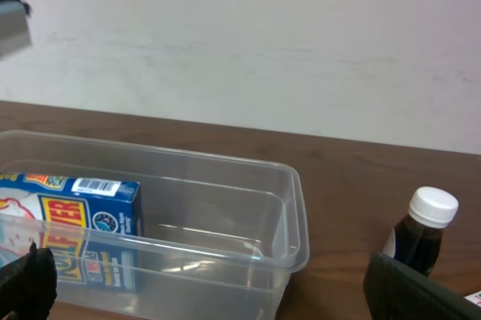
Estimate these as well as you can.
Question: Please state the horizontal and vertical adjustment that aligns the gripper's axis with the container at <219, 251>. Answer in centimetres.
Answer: 0.6 cm to the right, 6.5 cm down

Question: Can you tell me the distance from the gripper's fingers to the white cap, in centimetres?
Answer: 22.4 cm

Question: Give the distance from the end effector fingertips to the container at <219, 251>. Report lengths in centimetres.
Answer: 11.0 cm

